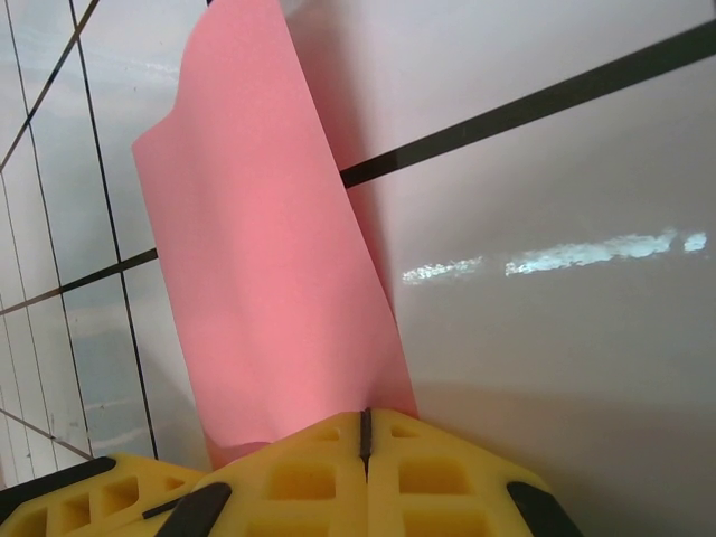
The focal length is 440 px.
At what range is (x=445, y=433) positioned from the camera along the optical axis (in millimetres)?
77

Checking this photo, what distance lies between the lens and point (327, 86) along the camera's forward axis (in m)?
0.092

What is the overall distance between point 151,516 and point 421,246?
4.25 inches

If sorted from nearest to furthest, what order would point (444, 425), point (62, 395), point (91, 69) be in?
point (444, 425)
point (91, 69)
point (62, 395)

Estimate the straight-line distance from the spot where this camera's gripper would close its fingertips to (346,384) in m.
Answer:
0.012

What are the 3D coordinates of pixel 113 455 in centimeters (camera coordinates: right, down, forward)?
(-8.1, 6.0, 14.5)

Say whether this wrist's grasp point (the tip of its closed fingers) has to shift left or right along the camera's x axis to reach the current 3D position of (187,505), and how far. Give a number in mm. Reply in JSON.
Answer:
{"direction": "left", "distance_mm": 25}

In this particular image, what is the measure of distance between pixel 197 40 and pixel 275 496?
0.110m

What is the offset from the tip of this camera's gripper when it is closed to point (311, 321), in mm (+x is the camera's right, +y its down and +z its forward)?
(-13, -23, 10)

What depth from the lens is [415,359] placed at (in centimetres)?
8.6

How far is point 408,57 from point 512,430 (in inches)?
2.64

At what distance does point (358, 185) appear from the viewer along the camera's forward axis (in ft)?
0.295

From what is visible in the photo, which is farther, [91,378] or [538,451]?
[91,378]

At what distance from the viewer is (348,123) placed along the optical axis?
90mm

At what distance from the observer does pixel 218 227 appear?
126 millimetres

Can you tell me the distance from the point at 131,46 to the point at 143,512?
14.9 cm

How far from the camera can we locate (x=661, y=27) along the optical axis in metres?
0.054

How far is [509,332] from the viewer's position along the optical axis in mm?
72

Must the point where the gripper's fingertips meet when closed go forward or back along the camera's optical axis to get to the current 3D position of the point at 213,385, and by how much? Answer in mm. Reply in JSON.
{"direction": "forward", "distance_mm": 49}

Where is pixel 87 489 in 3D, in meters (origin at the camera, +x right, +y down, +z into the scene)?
(-0.081, 0.064, 0.130)

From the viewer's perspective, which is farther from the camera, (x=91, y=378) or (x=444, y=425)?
(x=91, y=378)

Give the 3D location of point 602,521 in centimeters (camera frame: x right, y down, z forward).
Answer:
(3.7, 3.7, 6.6)

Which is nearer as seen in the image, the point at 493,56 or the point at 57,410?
the point at 493,56

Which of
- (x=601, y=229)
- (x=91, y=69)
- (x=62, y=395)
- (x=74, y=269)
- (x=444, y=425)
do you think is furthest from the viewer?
(x=62, y=395)

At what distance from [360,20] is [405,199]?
3.6cm

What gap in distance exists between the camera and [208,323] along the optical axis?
0.139m

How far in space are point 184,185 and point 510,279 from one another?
10.7 cm
